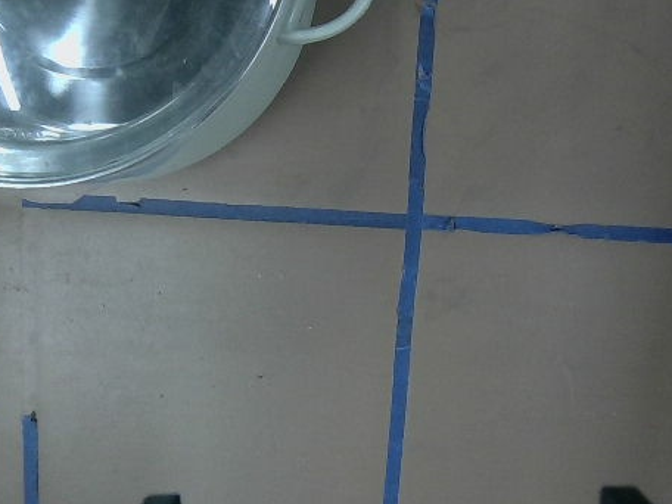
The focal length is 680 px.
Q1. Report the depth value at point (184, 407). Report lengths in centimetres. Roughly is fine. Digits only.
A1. 46

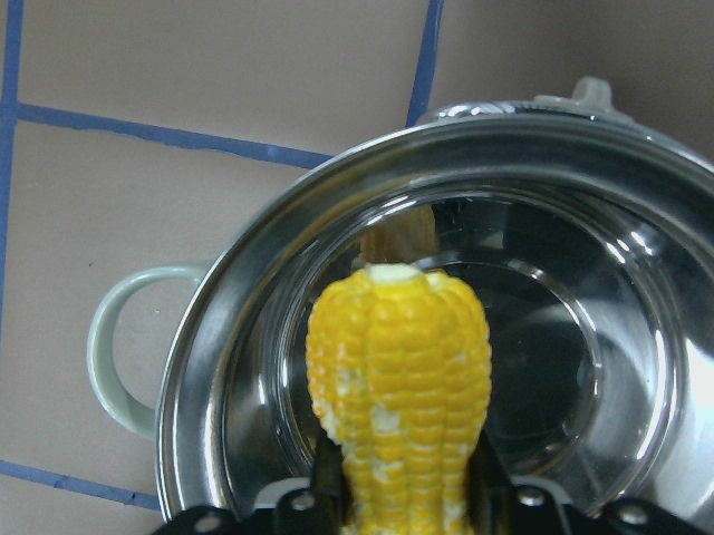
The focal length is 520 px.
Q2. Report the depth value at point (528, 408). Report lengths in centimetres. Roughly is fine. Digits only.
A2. 28

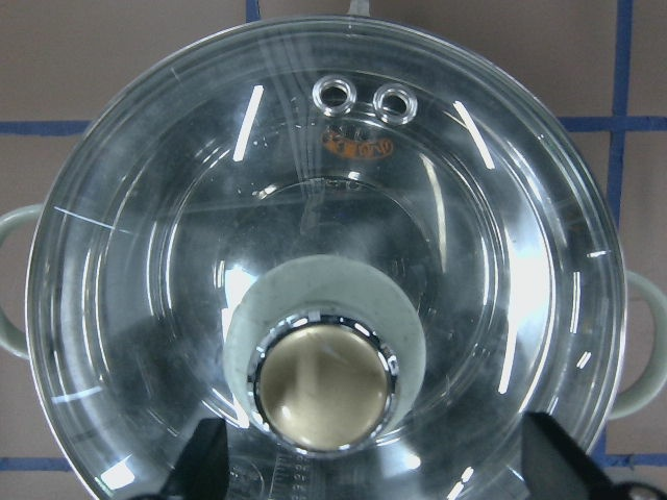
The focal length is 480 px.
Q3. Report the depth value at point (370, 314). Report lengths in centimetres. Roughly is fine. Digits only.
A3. 15

